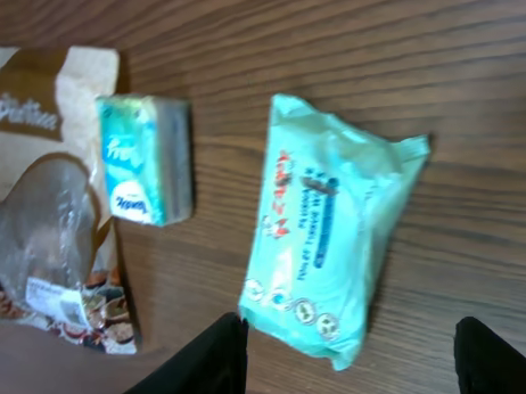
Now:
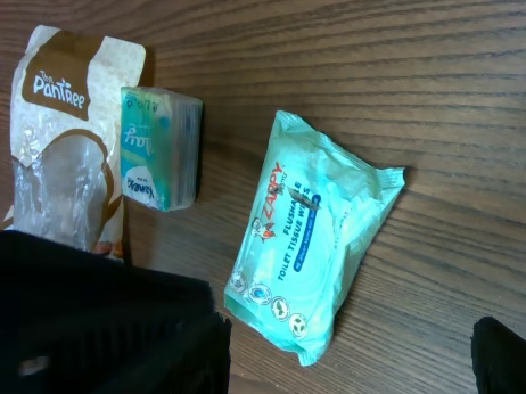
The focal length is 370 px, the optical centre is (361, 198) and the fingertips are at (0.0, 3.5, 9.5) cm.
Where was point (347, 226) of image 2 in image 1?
[371, 207]
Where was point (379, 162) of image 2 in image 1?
[394, 135]
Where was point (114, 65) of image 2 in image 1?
[84, 76]
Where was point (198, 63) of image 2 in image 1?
[178, 60]
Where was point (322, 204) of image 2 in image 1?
[340, 187]
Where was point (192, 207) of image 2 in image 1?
[191, 218]
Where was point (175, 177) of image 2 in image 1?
[169, 186]
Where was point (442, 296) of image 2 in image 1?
[482, 271]
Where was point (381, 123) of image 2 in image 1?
[391, 92]
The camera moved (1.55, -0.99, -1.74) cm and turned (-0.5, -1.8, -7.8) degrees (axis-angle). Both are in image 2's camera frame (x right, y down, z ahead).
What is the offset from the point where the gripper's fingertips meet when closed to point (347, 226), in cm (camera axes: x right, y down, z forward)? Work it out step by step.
Match in image 1: (371, 207)
Lens distortion: small
Corrected for the turn = (371, 207) rotated by (0.5, 1.8, 7.8) degrees = (382, 206)
Disparity in x = 382 − 347 = 35 px
Pixels from centre = 382 − 361 = 21 px
Depth = (focal length × move right − pixels from centre × move ahead) ÷ disparity = (370 × 1.55 − 21 × (-1.74)) ÷ 35 = (573.5 − (-36.54)) ÷ 35 = 610.04 ÷ 35 = 17.4 cm
Right of the camera = (x − centre x) × depth ÷ focal length = (347 − 361) × 17.4 ÷ 370 = -0.7 cm
Down from the camera = (y − centre y) × depth ÷ focal length = (226 − 198) × 17.4 ÷ 370 = 1.3 cm
Offset = (right, down, depth) − fingertips = (-0.7, 1.3, 17.4) − (0.0, 3.5, 9.5) = (-0.7, -2.2, 7.9) cm
Would the fingertips close on that exact spot? no
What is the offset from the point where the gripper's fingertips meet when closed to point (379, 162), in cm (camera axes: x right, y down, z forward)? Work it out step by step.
Match in image 1: (394, 135)
Lens distortion: small
Corrected for the turn = (394, 135) rotated by (0.5, 1.8, 7.8) degrees = (414, 137)
Disparity in x = 414 − 379 = 35 px
Pixels from centre = 414 − 361 = 53 px
Depth = (focal length × move right − pixels from centre × move ahead) ÷ disparity = (370 × 1.55 − 53 × (-1.74)) ÷ 35 = (573.5 − (-92.22)) ÷ 35 = 665.72 ÷ 35 = 19.0 cm
Right of the camera = (x − centre x) × depth ÷ focal length = (379 − 361) × 19.0 ÷ 370 = 0.9 cm
Down from the camera = (y − centre y) × depth ÷ focal length = (162 − 198) × 19.0 ÷ 370 = -1.8 cm
Offset = (right, down, depth) − fingertips = (0.9, -1.8, 19.0) − (0.0, 3.5, 9.5) = (0.9, -5.3, 9.5) cm
Would the fingertips close on that exact spot? no
